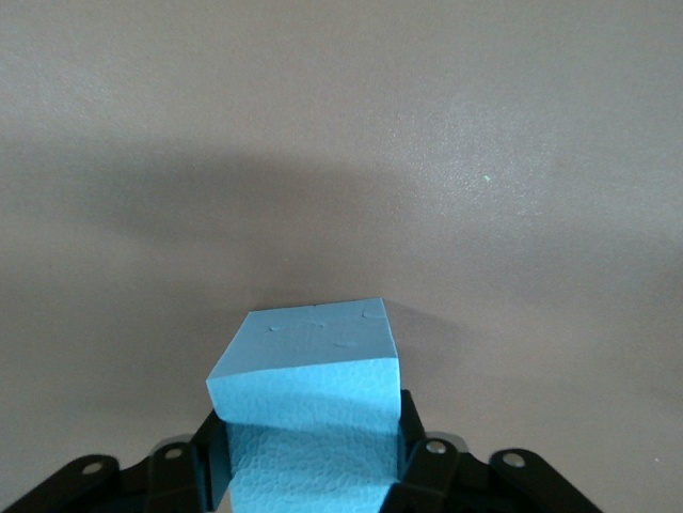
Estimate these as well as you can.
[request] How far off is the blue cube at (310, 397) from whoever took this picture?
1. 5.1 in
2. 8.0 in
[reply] 1. 5.1 in
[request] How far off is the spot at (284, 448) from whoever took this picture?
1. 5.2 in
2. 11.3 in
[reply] 1. 5.2 in
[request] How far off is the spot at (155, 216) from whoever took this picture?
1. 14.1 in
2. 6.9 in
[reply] 2. 6.9 in
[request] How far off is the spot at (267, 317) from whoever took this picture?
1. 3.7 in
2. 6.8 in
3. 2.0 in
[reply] 2. 6.8 in
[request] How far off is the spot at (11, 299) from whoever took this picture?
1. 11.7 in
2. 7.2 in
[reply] 2. 7.2 in
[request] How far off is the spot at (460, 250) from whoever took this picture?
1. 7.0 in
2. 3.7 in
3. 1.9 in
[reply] 1. 7.0 in
